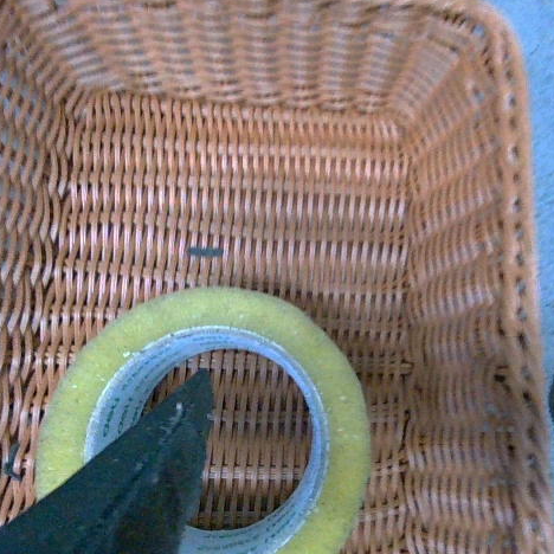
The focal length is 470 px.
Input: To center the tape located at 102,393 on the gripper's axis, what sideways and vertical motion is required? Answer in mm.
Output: 85 millimeters left, 43 millimeters down
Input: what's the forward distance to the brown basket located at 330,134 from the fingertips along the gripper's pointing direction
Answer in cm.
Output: around 18 centimeters
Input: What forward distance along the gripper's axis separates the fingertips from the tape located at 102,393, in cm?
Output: around 4 centimeters
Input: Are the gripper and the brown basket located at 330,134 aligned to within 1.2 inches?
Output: yes
